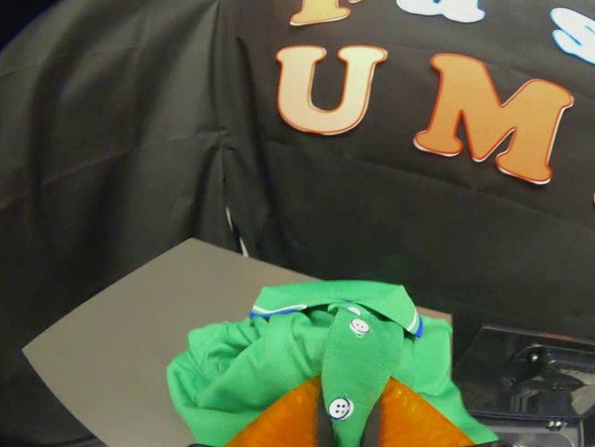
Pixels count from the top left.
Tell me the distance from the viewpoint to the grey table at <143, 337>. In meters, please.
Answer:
0.319 meters
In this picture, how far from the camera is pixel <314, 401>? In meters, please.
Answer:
0.098 meters
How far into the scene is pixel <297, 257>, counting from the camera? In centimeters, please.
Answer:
105.1 centimeters
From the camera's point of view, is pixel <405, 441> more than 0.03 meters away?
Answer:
yes
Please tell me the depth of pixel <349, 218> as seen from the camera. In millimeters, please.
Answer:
887 millimeters
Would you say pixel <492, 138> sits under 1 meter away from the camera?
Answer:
yes
